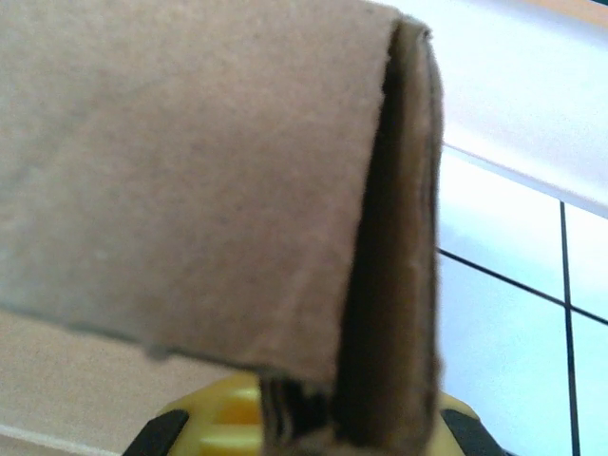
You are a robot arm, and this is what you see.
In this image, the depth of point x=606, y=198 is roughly 29.6 cm.
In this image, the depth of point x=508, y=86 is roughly 27.8 cm.
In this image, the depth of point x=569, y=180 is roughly 30.0 cm.
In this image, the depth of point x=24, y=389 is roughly 15.3 cm.
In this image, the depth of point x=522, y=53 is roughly 26.0 cm.
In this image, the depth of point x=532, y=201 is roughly 27.8 cm.
